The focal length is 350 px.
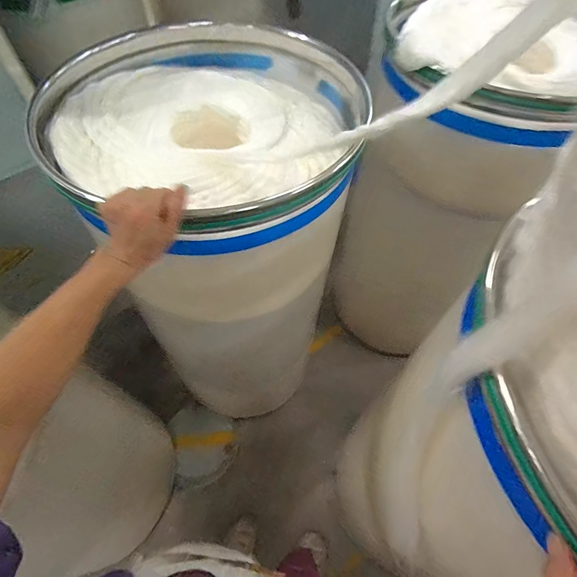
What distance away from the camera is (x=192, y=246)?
1.367 ft

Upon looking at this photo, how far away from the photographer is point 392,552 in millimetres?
969

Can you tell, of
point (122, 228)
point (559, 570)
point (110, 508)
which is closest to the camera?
point (559, 570)

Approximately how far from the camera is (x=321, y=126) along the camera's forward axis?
65.5 centimetres

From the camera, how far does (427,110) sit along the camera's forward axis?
1.143ft

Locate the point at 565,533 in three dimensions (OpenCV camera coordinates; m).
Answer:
(0.190, 0.168, 0.259)

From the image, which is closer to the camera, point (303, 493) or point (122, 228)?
point (122, 228)

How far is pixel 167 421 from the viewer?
3.868ft

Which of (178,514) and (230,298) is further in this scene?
(178,514)

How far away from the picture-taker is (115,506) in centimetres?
106.8

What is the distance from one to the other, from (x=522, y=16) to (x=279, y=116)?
43.9 cm

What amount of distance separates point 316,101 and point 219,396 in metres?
0.98

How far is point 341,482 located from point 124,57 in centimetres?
124.3

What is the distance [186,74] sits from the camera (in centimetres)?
68.3

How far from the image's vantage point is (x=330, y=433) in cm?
126.8

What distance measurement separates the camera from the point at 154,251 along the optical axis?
38.4 centimetres

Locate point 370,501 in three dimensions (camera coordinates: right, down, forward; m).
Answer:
(0.234, 0.611, 1.057)

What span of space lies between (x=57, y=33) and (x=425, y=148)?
49.19 inches

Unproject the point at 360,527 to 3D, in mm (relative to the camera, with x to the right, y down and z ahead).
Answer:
(199, 671, 1036)

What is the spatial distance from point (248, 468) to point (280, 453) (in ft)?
0.40

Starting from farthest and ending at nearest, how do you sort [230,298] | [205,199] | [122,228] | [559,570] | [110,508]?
[110,508] > [230,298] > [205,199] > [122,228] > [559,570]

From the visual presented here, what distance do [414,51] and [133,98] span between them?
0.49 m

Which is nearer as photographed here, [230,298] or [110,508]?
[230,298]
